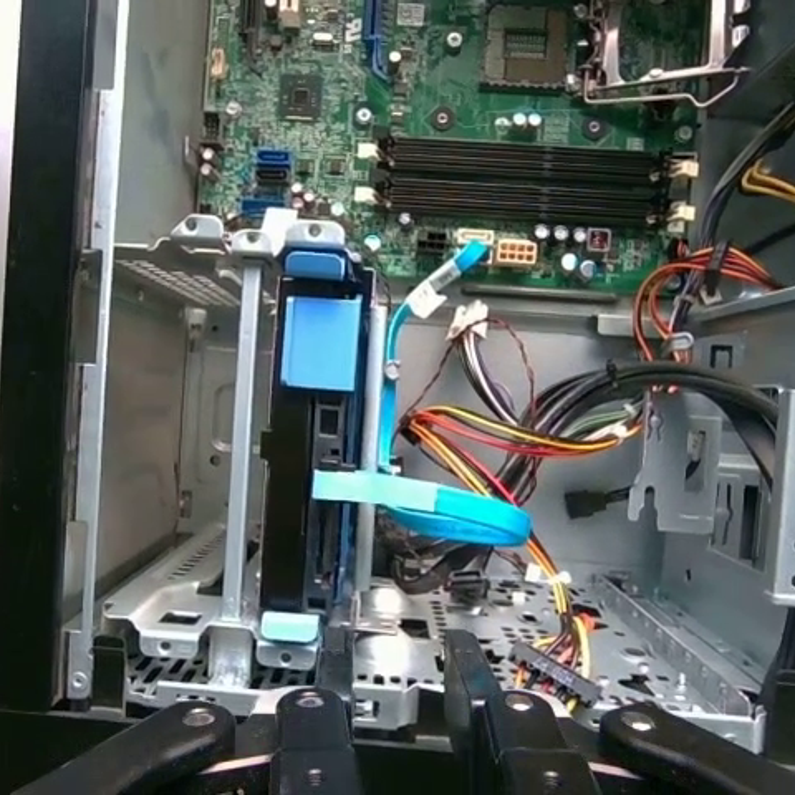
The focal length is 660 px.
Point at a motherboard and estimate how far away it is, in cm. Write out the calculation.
Location: (433, 125)
Edges: (204, 122), (692, 149)
Span in pixels = sqrt((692 - 204)^2 + (149 - 122)^2) = 489 px
Actual span ≈ 24.2 cm
Depth = focal length * actual span / span in pixels = 660 * 24.2 / 489 = 32.7 cm
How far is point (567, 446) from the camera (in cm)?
27.1
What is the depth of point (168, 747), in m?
0.092
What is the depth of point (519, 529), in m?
0.190
